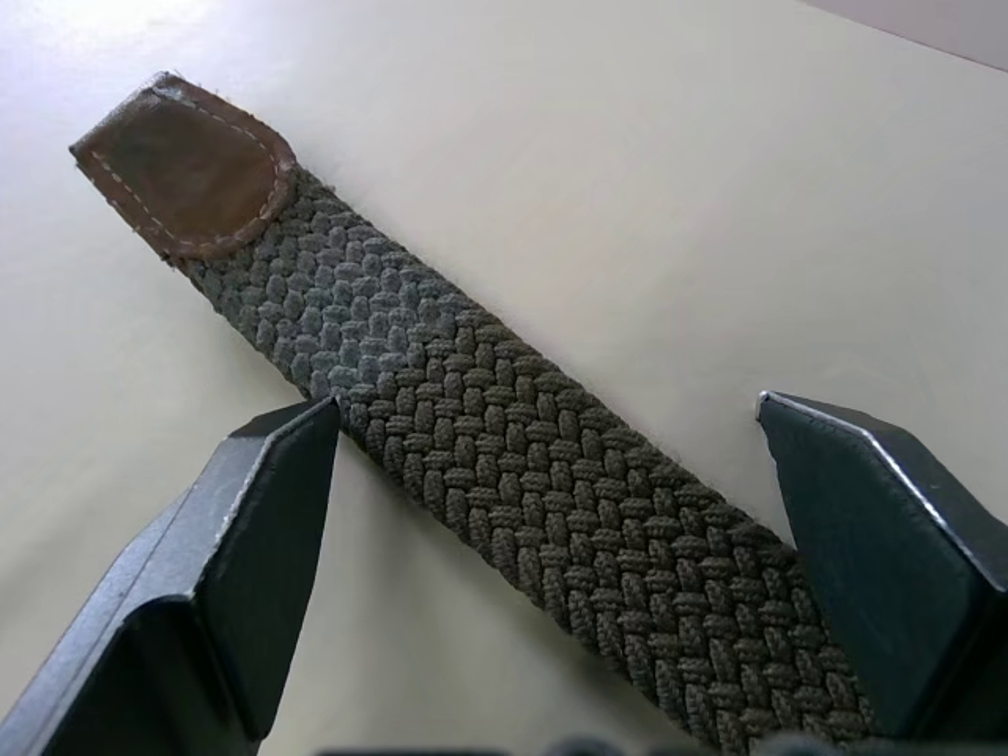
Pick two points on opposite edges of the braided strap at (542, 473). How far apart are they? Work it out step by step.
Actual span ≈ 2.9 cm
Opposite edges: (479, 551), (600, 404)
Span in pixels = √((600 − 479)² + (551 − 404)²) = 190 px
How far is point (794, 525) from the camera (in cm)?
8.5
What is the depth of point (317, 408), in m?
0.09
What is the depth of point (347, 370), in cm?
9.9
